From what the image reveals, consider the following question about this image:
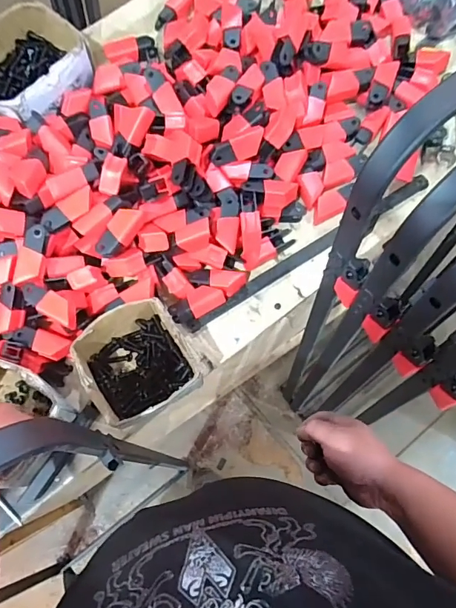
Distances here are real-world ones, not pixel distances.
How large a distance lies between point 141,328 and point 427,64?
2.237ft

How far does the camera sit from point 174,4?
876 millimetres

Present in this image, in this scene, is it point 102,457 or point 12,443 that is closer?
point 12,443

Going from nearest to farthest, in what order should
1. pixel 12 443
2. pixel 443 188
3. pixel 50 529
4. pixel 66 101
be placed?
pixel 12 443
pixel 443 188
pixel 66 101
pixel 50 529

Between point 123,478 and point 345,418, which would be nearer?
point 345,418

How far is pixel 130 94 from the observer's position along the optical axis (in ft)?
2.546

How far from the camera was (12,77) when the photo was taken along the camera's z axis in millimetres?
799

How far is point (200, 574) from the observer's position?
0.907 feet

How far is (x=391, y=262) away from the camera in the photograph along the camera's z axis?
50.2 centimetres

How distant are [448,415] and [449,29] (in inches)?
43.88

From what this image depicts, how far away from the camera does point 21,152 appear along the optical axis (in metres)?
0.668

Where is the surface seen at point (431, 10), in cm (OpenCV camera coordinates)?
(37.1, -52.6, 91.7)

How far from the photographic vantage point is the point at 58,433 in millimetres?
400

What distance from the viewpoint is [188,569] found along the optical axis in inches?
11.11

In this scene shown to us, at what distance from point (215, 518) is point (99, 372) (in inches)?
14.65

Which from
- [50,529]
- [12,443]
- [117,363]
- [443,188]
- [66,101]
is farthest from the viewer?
[50,529]

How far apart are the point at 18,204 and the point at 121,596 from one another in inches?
21.43

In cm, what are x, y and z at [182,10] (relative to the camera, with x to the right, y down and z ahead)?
(-8.5, -51.3, 87.2)

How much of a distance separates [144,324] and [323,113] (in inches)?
18.48

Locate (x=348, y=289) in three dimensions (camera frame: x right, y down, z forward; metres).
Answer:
(0.163, -0.015, 0.621)

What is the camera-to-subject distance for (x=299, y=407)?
130.8 centimetres

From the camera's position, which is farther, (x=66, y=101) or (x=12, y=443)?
(x=66, y=101)

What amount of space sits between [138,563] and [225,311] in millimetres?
431
